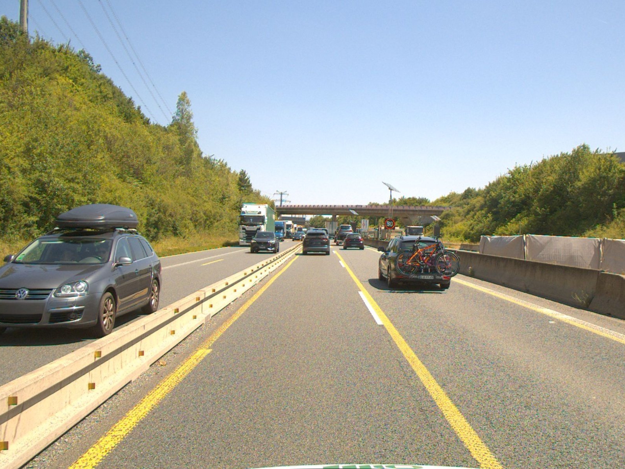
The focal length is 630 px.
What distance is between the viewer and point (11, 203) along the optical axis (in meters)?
24.3

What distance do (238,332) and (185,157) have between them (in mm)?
72729

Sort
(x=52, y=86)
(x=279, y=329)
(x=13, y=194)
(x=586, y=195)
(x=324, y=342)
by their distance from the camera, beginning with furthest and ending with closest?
(x=586, y=195) → (x=52, y=86) → (x=13, y=194) → (x=279, y=329) → (x=324, y=342)

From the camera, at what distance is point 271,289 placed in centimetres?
1673

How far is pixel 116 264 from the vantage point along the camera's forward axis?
36.6ft

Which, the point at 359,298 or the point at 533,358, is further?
the point at 359,298

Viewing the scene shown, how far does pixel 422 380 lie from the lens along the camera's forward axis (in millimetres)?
6533

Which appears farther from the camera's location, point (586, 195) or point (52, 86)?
point (586, 195)

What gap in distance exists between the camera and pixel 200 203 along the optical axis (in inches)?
2654

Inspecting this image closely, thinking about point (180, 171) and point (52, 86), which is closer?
point (52, 86)

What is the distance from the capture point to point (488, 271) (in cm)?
2195

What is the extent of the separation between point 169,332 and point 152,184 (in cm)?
4527

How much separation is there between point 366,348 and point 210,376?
2400 millimetres

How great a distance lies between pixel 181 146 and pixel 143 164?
96.4 ft

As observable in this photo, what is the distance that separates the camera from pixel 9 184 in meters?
27.4

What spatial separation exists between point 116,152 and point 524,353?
43.4m

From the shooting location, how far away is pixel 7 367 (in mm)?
7154

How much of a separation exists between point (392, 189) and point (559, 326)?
5529 centimetres

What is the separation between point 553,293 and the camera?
50.8ft

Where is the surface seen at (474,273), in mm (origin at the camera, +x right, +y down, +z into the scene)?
(6118, 1414, 23565)

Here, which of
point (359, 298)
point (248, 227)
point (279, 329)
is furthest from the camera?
point (248, 227)

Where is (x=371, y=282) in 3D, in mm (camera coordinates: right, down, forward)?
(1795, 1409, 19213)

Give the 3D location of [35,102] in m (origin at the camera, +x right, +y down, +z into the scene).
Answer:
(-15.83, -7.21, 36.75)
